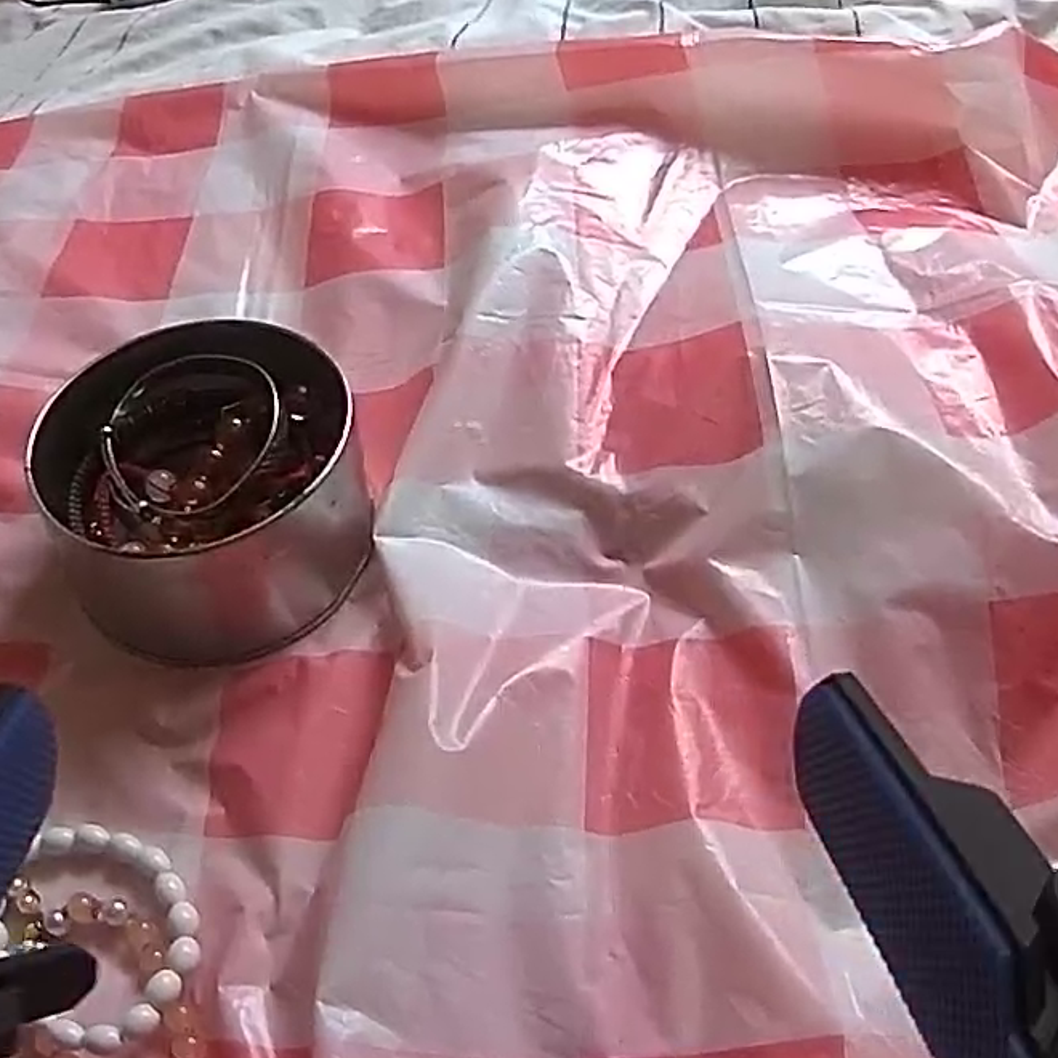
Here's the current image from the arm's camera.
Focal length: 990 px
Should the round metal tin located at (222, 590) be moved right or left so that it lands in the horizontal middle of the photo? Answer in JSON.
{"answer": "right"}
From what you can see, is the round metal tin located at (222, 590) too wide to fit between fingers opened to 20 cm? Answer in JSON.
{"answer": false}
